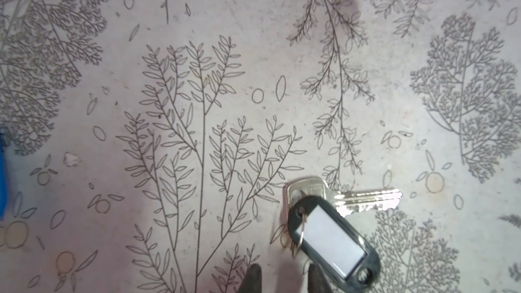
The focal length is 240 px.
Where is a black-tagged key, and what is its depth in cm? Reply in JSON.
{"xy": [333, 244], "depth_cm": 10.4}
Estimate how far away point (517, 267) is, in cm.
10.9
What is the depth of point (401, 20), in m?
0.116
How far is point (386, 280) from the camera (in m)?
0.107
